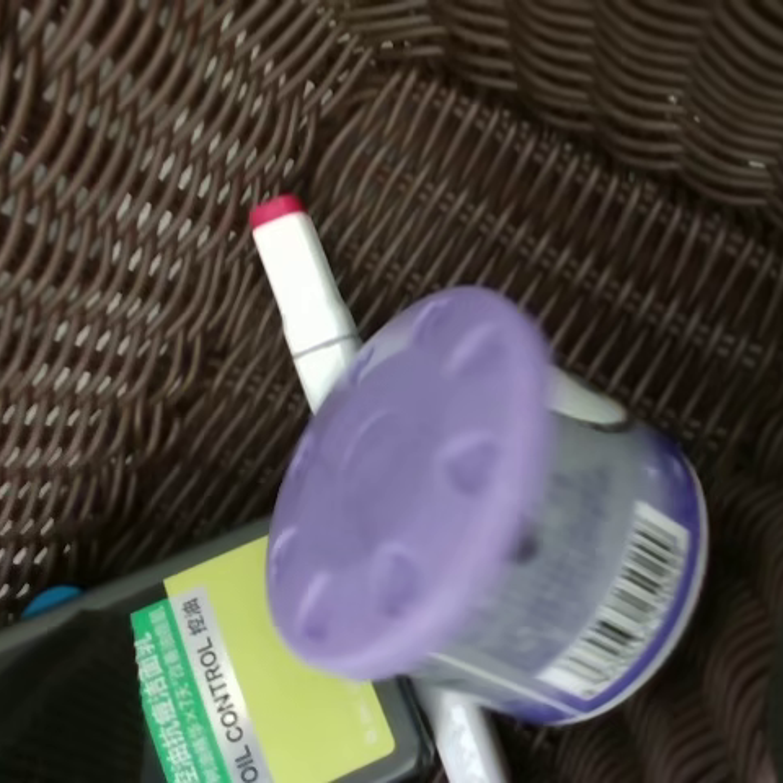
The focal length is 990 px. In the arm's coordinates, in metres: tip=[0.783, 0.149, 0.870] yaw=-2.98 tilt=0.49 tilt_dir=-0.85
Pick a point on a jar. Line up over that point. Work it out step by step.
Jar: at (576, 571)
Spot straight below the gripper: (474, 612)
Error right in the image ≈ 0.013 m
Error up in the image ≈ 0.005 m
Image right, in the arm's axes = (cos(yaw), sin(yaw)) = (cos(-2.98), sin(-2.98)) = (-0.987, -0.161)
Image up, in the arm's axes = (-sin(yaw), cos(yaw)) = (0.161, -0.987)
Move = error right × image right + error up × image up = 0.013 × (-0.987, -0.161) + 0.005 × (0.161, -0.987) = (-0.012, -0.007) m
Target = tip + move = (0.783, 0.149) + (-0.012, -0.007) = (0.771, 0.142) m
Distance to move = √((-0.012)² + (-0.007)²) = 0.014 m
Lined up to begin with (within 0.02 m)? 0.014 < 0.02, so yes
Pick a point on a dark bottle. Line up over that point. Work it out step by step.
Dark bottle: at (242, 687)
Spot straight below the gripper: (474, 612)
Error right in the image ≈ -0.054 m
Error up in the image ≈ -0.024 m
Image right, in the arm's axes = (cos(yaw), sin(yaw)) = (cos(-2.98), sin(-2.98)) = (-0.987, -0.161)
Image up, in the arm's axes = (-sin(yaw), cos(yaw)) = (0.161, -0.987)
Move = error right × image right + error up × image up = -0.054 × (-0.987, -0.161) + (-0.024) × (0.161, -0.987) = (0.049, 0.032) m
Target = tip + move = (0.783, 0.149) + (0.049, 0.032) = (0.832, 0.181) m
Distance to move = √(0.049² + 0.032²) = 0.059 m
Lined up to begin with (within 0.02 m)? 0.059 ≥ 0.02, so no
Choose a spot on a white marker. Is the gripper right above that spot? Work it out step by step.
White marker: at (307, 318)
Spot straight below the gripper: (474, 612)
Error right in the image ≈ -0.053 m
Error up in the image ≈ 0.048 m
Image right, in the arm's axes = (cos(yaw), sin(yaw)) = (cos(-2.98), sin(-2.98)) = (-0.987, -0.161)
Image up, in the arm's axes = (-sin(yaw), cos(yaw)) = (0.161, -0.987)
Move = error right × image right + error up × image up = -0.053 × (-0.987, -0.161) + 0.048 × (0.161, -0.987) = (0.060, -0.039) m
Target = tip + move = (0.783, 0.149) + (0.060, -0.039) = (0.843, 0.110) m
Distance to move = √(0.060² + (-0.039)²) = 0.072 m
Lined up (within 0.02 m)? 0.072 ≥ 0.02, so no
